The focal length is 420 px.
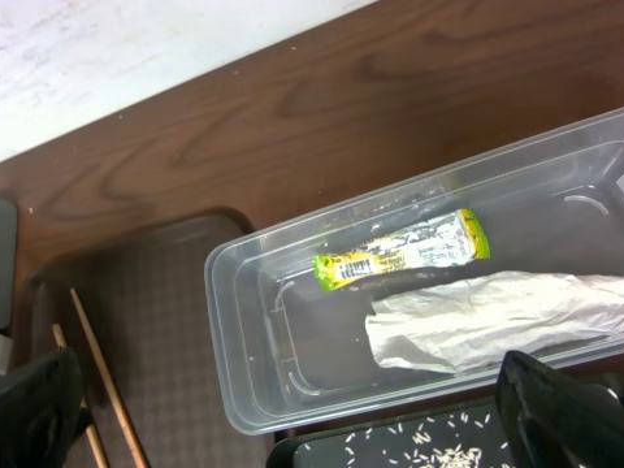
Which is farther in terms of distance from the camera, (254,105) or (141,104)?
(141,104)

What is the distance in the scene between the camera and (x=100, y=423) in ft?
1.348

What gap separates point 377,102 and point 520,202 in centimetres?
16.5

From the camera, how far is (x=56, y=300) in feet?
1.535

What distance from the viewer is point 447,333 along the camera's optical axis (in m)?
0.327

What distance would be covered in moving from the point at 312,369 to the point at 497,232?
194 mm

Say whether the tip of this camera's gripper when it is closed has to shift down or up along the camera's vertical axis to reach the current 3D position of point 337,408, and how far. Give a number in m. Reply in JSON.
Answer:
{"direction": "down", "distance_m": 0.098}

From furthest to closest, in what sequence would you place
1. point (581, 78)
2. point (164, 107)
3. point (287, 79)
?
1. point (164, 107)
2. point (287, 79)
3. point (581, 78)

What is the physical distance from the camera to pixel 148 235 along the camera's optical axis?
456 millimetres

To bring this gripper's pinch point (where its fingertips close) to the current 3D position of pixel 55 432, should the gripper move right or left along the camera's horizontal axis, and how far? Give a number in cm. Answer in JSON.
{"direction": "left", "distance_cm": 4.6}

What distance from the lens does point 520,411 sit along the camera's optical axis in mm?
90

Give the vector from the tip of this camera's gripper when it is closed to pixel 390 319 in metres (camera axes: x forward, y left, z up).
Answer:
(0.246, -0.069, -0.033)

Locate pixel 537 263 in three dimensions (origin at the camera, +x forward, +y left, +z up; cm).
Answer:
(34.5, -17.8, -2.3)

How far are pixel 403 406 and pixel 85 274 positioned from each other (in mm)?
367

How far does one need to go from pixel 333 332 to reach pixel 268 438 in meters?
0.108

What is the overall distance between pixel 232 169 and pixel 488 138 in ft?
0.832

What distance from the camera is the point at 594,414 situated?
0.229 ft

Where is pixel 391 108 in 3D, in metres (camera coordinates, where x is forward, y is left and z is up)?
(0.422, -0.078, 0.124)

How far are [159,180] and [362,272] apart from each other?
0.269 m

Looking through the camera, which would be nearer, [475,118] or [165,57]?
[475,118]

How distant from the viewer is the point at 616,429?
0.066 meters

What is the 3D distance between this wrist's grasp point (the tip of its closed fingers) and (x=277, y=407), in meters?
0.280

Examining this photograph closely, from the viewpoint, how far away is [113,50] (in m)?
0.439

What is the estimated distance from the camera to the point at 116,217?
47.8 cm

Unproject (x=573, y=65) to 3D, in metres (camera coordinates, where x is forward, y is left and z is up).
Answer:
(0.386, -0.231, 0.149)

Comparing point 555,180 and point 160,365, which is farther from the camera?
point 160,365

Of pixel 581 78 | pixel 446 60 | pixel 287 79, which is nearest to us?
pixel 581 78
